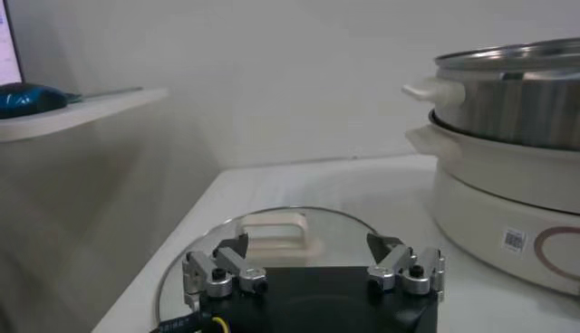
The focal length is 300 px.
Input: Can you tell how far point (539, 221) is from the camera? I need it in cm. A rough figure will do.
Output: 26 cm
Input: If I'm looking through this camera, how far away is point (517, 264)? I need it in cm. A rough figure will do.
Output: 29 cm
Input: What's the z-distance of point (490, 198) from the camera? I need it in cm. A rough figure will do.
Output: 30 cm
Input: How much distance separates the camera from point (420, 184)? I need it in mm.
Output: 531 mm
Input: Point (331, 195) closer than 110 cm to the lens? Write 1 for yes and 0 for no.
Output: 1
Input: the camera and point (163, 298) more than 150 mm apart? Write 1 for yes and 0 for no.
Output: 1
